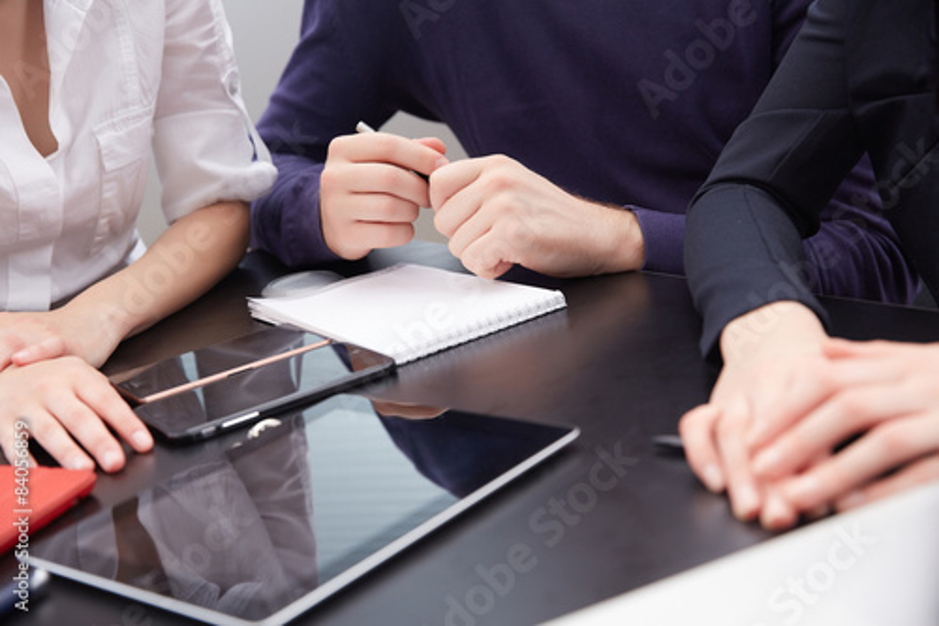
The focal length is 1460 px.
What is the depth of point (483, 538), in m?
0.701
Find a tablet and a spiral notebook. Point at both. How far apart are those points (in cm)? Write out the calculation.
Tablet: pixel (297, 508), depth: about 72.8 cm
Spiral notebook: pixel (410, 309), depth: about 99.2 cm
Offset across the image: about 11.0 cm
Depth offset = 99.2 - 72.8 = 26.4 cm
Straight-line distance = sqrt(offset across the image^2 + depth offset^2) = sqrt(11.0^2 + 26.4^2) = 28.6 cm
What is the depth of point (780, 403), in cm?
74.2
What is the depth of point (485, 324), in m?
0.956
